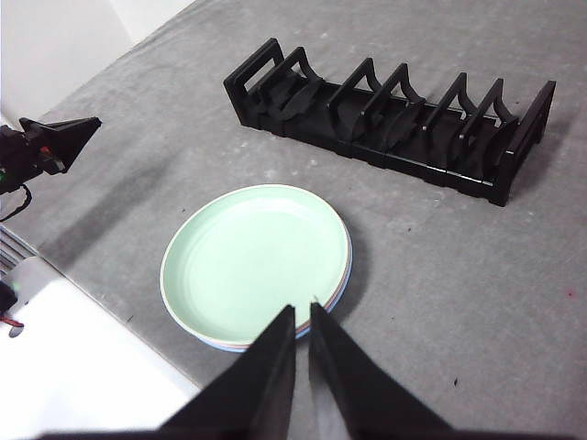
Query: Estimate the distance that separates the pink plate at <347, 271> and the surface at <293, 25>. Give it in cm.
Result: 59
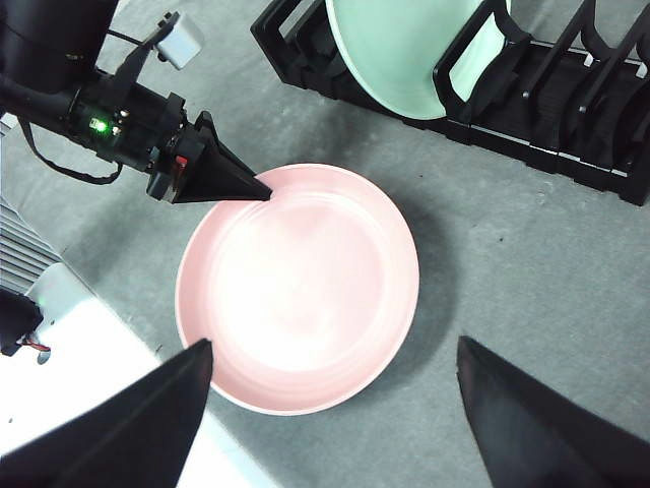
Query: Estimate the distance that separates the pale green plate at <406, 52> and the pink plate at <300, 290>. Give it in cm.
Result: 23
